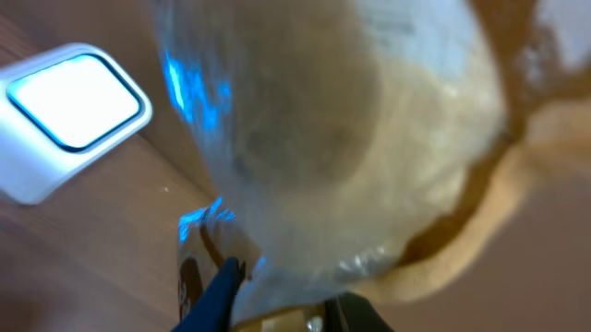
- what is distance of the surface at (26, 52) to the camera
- 32.1 centimeters
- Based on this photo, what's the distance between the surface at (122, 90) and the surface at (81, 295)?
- 18.9 centimeters
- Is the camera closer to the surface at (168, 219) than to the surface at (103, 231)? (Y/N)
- N
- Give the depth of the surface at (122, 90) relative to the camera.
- 28.5 centimeters
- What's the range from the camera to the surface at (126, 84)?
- 28.9 centimeters
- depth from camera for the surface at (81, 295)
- 26.0 centimeters
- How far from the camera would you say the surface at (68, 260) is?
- 26.5 centimeters
